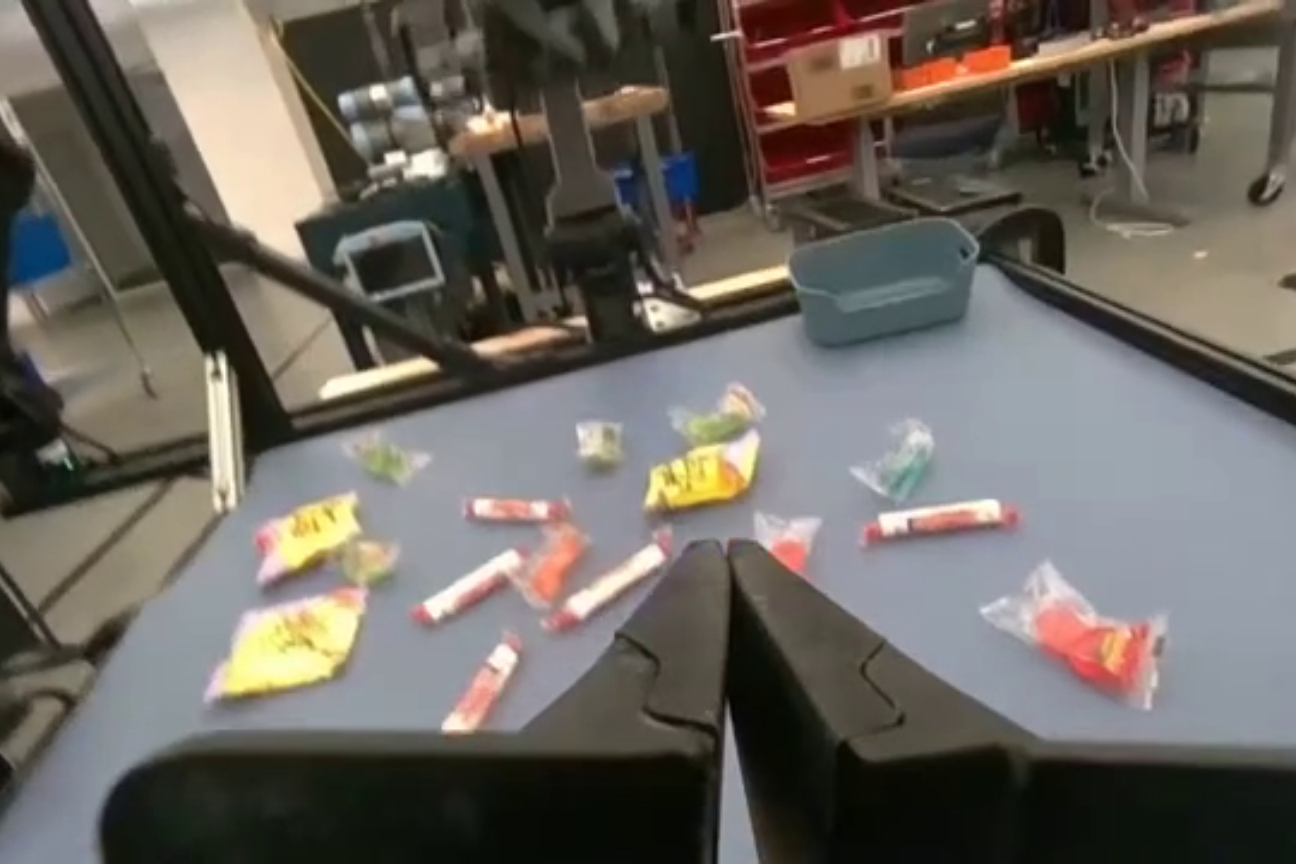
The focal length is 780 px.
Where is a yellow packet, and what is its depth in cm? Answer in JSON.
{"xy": [709, 476], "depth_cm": 49.1}
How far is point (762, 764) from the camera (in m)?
0.084
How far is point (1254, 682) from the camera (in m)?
0.295
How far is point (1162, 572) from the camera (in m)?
0.355
